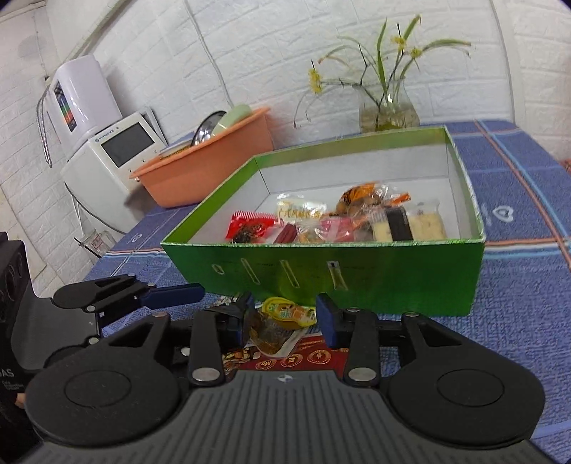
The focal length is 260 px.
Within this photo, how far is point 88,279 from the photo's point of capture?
0.447 m

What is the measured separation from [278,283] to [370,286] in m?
0.075

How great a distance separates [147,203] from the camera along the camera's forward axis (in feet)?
2.458

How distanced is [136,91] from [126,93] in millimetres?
64

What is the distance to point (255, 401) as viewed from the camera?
0.156ft

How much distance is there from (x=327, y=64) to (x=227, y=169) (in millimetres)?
313

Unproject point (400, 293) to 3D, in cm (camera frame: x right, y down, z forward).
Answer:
(7.5, 4.1, 16.2)

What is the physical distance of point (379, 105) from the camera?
400 millimetres

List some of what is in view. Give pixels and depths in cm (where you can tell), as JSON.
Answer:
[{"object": "woven blue cloth", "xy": [518, 200]}, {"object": "orange plastic tub", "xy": [214, 161], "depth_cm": 44.3}, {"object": "glass vase", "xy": [387, 107]}, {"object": "yellow foil lid", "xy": [286, 312], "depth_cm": 19.3}]

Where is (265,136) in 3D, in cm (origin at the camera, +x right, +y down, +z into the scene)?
(-4.6, -20.4, 54.6)

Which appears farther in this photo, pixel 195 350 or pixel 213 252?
pixel 213 252

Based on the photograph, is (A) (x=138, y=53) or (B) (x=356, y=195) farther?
(A) (x=138, y=53)

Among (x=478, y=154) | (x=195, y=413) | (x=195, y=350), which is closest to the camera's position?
(x=195, y=413)

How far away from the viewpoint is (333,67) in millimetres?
483

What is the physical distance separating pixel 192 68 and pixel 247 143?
13.47 inches

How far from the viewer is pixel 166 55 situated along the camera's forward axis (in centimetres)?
57.8

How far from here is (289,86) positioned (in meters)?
0.548

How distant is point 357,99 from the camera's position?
20.14 inches
